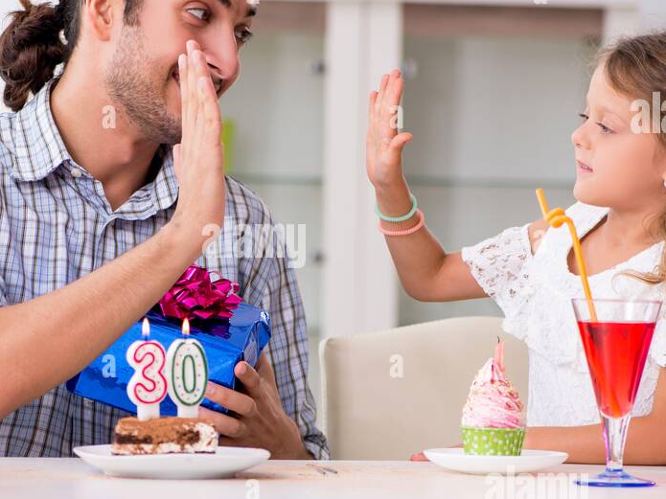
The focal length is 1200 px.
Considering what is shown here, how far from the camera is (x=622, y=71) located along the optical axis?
203 centimetres

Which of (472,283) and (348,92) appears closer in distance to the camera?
(472,283)

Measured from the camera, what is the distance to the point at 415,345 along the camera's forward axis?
81.7 inches

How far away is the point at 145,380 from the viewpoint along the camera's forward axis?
1.20m

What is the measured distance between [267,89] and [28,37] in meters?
1.64

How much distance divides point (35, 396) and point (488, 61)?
2.74 metres

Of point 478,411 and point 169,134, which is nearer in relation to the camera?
point 478,411

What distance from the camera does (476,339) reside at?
2.09 metres

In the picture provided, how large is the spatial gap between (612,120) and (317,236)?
1829 mm

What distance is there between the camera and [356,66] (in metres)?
3.70

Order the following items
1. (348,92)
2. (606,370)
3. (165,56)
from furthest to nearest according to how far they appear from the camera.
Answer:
(348,92) → (165,56) → (606,370)

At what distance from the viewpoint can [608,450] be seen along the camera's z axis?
1.23m

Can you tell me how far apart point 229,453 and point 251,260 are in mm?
939

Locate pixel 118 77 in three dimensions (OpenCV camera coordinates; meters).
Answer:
(-0.35, -0.28, 1.96)

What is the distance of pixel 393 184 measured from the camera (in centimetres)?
211

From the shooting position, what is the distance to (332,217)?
3718mm

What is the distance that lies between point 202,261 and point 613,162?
69 cm

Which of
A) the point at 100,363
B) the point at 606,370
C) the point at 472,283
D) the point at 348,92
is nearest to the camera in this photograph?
the point at 606,370

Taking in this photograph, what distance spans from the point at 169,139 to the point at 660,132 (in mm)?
796

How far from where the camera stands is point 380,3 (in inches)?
146

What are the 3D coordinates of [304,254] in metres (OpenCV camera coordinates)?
(-0.09, 0.02, 3.75)

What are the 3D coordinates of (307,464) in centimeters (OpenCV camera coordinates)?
(-3, 23, 130)

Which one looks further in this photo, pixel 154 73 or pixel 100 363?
pixel 154 73
